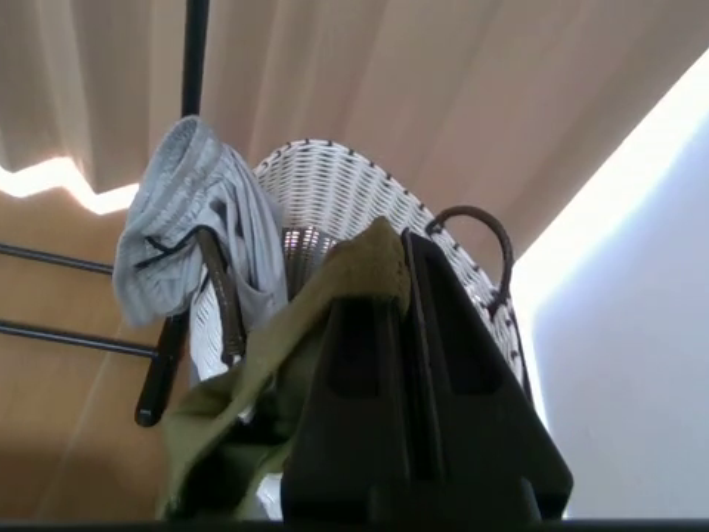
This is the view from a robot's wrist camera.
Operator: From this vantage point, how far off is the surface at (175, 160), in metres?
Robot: around 0.398 m
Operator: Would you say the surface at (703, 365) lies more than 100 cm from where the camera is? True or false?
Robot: false
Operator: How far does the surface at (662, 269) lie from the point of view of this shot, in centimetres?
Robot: around 74.5 cm
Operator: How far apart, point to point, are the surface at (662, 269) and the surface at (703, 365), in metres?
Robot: around 0.162 m
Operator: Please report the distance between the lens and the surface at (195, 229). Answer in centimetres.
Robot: around 40.5 cm
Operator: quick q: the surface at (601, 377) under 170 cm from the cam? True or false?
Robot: true
